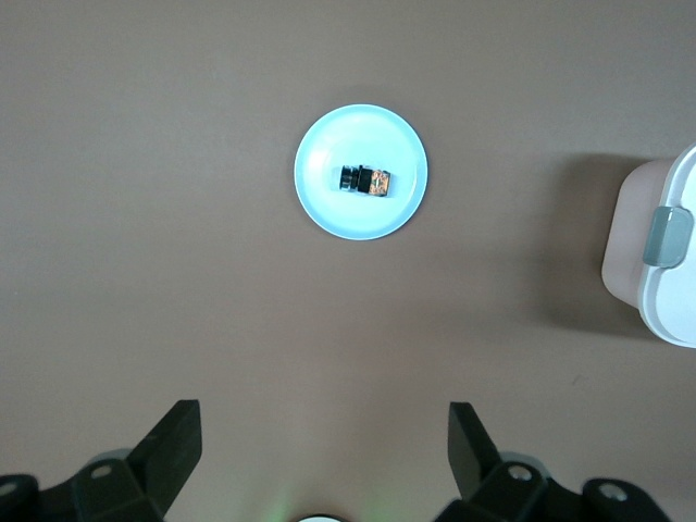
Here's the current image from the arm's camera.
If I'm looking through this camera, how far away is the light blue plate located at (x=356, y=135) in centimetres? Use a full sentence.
Measured from the camera, the light blue plate located at (x=356, y=135) is 58.7 centimeters away.
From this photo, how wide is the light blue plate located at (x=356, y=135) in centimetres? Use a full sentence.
The light blue plate located at (x=356, y=135) measures 18.4 centimeters across.
